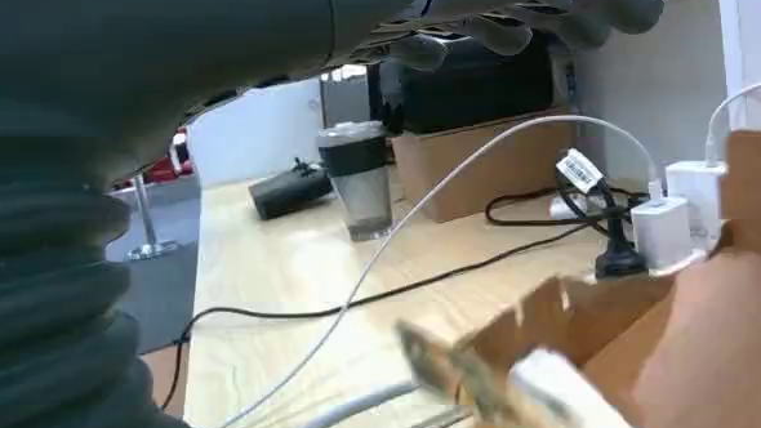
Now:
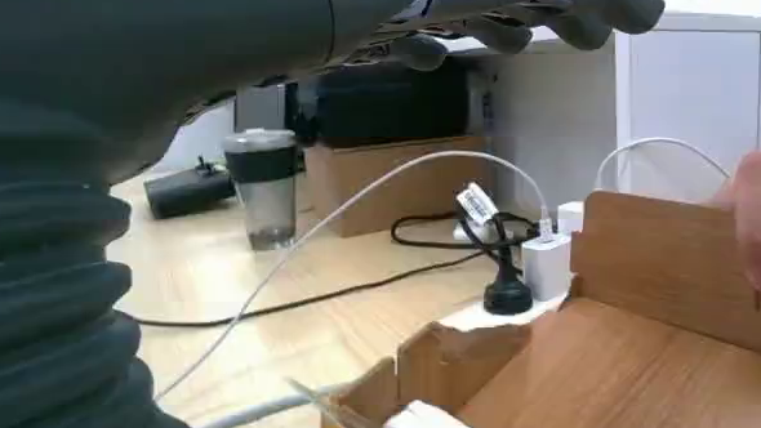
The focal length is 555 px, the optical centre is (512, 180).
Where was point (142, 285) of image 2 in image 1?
[255, 281]
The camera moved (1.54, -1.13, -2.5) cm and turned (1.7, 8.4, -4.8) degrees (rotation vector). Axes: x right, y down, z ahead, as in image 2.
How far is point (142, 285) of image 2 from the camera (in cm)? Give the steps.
In image 1: (255, 281)
Lens distortion: small
Corrected for the turn = (255, 281) rotated by (-1.7, -8.4, 4.8) degrees = (137, 280)
Parallax in x = 137 − 142 = -5 px, too small to triangulate
Depth by eye ≈ 57.1 cm
